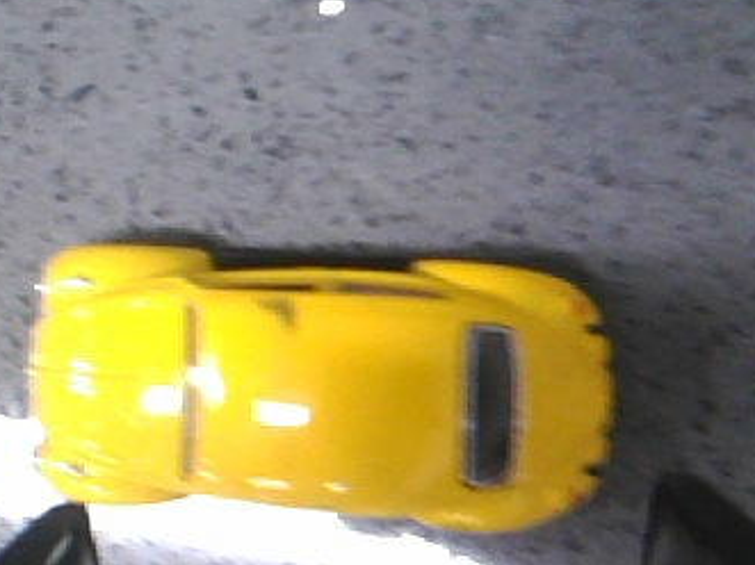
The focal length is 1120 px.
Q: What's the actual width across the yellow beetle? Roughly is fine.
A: 4 cm
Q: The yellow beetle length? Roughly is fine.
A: 10 cm
